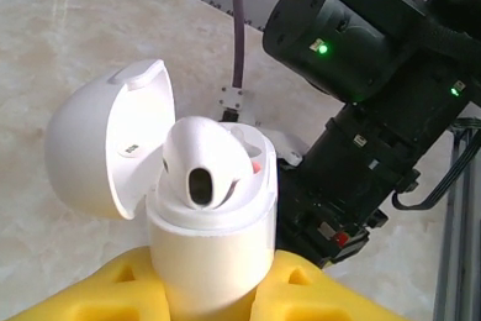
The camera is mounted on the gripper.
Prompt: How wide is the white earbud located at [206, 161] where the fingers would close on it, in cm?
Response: About 1.4 cm, judging by the image.

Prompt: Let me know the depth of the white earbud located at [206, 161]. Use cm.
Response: The depth is 7.2 cm.

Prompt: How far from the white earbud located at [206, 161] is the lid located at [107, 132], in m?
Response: Around 0.015 m, point to point.

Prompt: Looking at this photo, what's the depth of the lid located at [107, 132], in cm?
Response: Maybe 7.1 cm.

